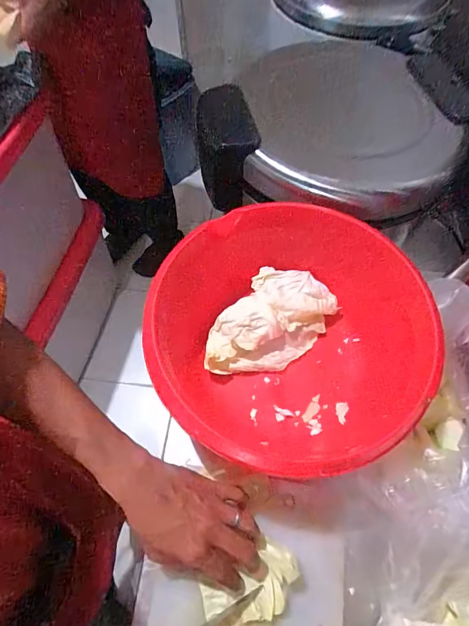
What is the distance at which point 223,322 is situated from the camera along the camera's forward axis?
470 mm

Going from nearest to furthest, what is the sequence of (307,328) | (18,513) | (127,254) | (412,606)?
(412,606), (18,513), (307,328), (127,254)

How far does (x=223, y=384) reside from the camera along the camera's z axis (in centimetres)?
46.5

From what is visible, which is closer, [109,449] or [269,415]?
[109,449]

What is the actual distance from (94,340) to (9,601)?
135.0 centimetres

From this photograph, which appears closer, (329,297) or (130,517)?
(130,517)

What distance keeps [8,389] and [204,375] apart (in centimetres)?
21.5

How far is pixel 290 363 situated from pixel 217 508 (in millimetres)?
202

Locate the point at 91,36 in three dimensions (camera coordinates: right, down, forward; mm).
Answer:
(-259, -500, 655)

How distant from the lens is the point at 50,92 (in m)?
0.893

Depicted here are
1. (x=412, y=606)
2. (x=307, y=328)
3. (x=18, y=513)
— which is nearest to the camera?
(x=412, y=606)

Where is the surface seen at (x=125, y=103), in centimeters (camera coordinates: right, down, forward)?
(-27.6, -53.3, 91.9)

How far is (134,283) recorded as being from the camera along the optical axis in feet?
5.413

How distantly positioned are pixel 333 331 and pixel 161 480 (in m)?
0.300

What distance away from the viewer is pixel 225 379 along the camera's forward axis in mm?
469

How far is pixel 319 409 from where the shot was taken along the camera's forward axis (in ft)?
1.515

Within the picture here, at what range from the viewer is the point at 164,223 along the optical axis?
5.154 feet

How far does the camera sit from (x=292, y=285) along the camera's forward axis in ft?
1.618

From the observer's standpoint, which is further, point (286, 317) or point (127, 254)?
point (127, 254)

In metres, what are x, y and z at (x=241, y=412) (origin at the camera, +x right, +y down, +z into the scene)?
(0.009, 0.124, 0.454)

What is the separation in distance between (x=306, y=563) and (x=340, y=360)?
239 mm

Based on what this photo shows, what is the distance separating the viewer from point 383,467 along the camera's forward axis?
1.300 ft

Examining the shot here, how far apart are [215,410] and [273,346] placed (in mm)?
112
